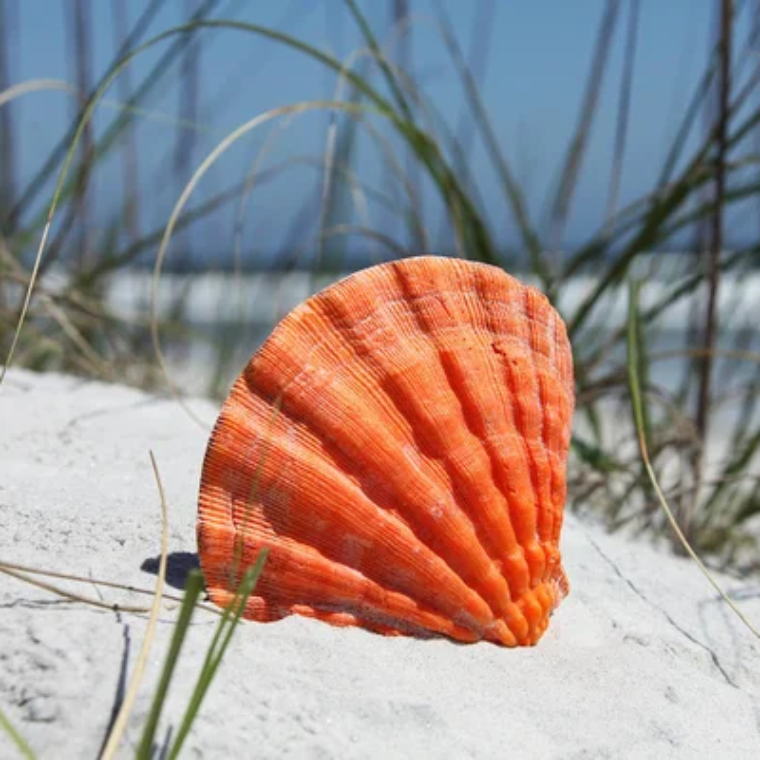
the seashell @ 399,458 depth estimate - 399 mm
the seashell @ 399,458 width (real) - 100 mm
